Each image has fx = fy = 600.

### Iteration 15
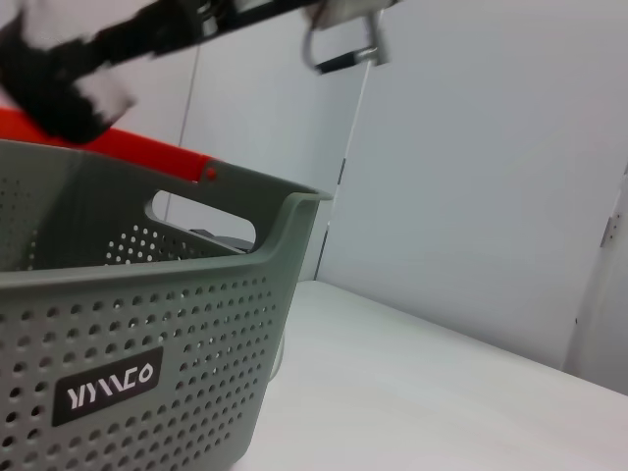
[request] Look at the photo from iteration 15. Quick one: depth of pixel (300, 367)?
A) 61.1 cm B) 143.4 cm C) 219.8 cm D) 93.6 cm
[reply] A

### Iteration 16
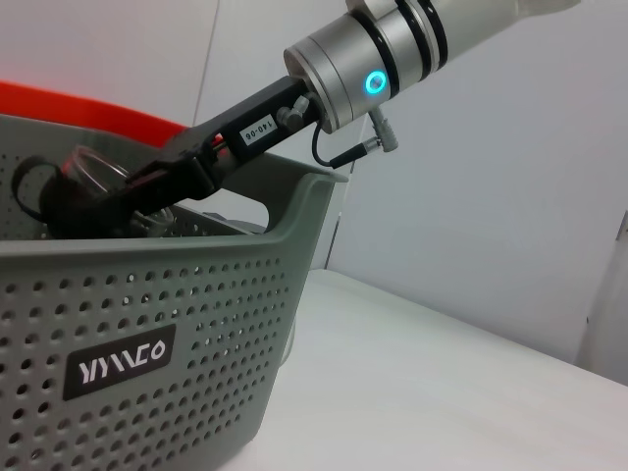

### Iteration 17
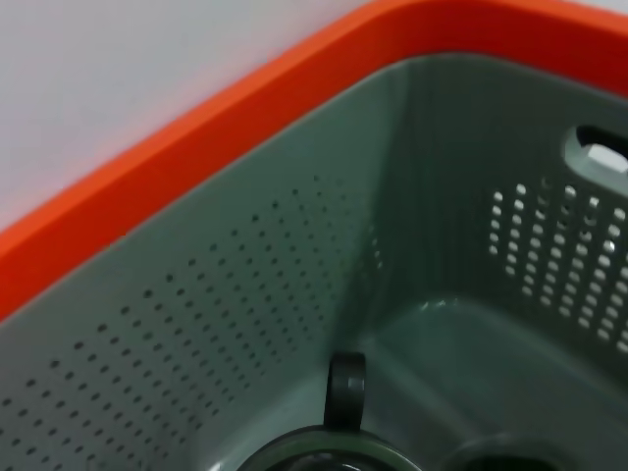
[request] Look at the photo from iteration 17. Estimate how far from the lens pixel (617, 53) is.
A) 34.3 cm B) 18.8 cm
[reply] B
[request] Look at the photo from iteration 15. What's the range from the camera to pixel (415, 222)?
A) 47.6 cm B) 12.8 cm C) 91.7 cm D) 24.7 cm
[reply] C
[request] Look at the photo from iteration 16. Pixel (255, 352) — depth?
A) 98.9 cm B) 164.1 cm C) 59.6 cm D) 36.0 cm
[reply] D
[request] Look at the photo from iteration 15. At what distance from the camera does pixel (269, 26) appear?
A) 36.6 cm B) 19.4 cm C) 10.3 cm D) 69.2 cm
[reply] D
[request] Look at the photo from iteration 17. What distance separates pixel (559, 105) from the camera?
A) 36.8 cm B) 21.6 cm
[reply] B
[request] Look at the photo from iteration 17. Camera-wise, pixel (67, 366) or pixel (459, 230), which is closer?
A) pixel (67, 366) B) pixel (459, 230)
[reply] A
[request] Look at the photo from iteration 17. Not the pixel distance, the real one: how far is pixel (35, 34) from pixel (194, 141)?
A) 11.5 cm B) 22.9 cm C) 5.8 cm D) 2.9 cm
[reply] C
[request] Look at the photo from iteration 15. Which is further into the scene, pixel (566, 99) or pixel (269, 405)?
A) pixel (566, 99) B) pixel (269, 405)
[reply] A
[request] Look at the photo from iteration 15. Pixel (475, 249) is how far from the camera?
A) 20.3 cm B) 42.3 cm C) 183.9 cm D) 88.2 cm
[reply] D
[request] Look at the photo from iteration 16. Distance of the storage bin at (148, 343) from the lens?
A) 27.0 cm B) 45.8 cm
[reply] A
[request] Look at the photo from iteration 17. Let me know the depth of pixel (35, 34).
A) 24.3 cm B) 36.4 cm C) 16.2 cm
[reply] C
